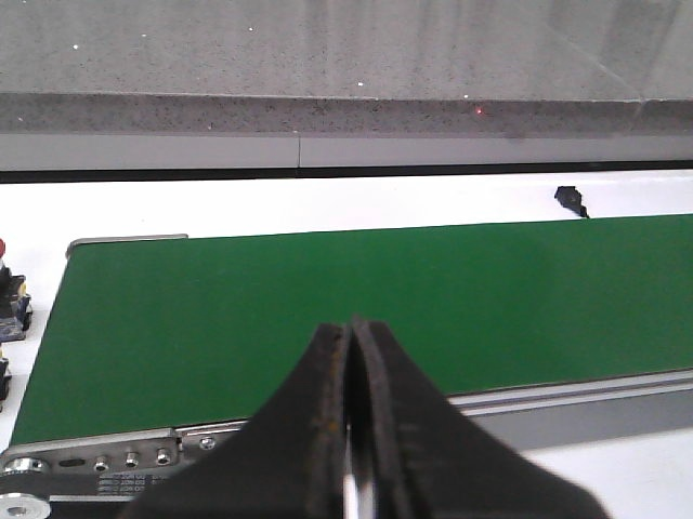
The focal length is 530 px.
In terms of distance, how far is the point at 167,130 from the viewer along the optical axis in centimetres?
52.6

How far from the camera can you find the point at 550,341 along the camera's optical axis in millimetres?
342

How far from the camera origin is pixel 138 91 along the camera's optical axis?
0.502 metres

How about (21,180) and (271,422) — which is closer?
(271,422)

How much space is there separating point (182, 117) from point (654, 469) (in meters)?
0.480

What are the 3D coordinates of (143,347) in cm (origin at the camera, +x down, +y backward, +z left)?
(6.4, -31.1, 11.8)

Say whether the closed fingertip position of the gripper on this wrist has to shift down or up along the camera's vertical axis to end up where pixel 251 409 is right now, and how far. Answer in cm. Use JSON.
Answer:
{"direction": "down", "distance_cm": 5.9}

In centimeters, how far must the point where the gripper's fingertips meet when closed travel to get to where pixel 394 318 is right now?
23.3

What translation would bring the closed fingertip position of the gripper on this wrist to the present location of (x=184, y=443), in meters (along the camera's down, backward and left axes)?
(0.073, -0.159, 0.083)

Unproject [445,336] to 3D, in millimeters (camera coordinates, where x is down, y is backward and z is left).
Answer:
(63, -337, -62)

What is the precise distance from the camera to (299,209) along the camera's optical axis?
546mm

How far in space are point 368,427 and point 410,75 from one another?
564 mm

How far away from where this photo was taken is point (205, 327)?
327 mm

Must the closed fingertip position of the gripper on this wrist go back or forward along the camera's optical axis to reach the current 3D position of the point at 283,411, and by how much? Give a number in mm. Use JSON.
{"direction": "back", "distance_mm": 41}

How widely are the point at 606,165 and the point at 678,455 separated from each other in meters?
0.398

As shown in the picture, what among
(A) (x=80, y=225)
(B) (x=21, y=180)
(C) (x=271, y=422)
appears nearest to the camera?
(C) (x=271, y=422)

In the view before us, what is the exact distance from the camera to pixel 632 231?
446mm

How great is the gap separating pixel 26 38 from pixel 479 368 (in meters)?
0.572

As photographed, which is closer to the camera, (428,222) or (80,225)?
(80,225)

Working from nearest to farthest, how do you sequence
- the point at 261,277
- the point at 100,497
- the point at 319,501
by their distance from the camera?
the point at 319,501 → the point at 100,497 → the point at 261,277

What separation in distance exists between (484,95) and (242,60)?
26.7 cm

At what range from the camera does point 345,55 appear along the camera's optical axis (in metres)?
0.631

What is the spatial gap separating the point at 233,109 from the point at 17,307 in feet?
0.839

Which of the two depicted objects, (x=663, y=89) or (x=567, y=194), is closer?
(x=567, y=194)

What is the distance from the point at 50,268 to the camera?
1.465 ft

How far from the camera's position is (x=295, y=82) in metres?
0.555

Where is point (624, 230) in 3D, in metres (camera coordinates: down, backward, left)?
(-0.006, -0.446, -0.229)
